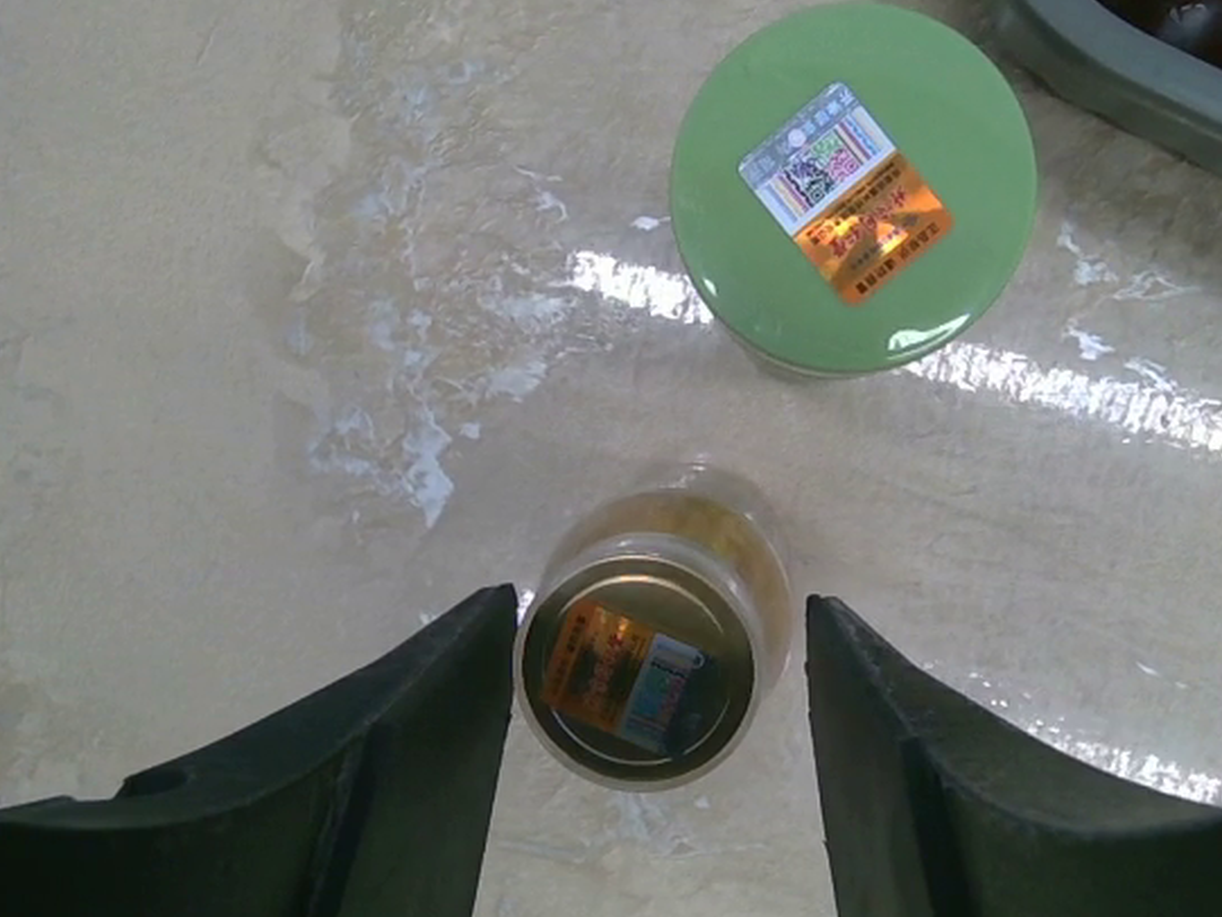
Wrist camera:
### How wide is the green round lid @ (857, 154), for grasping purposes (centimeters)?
About 4.8 cm

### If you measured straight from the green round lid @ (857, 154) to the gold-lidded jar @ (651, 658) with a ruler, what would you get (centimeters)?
About 7.8 cm

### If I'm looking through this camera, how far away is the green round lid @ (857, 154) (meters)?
About 0.116 m

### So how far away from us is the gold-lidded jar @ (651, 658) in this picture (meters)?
About 0.134 m

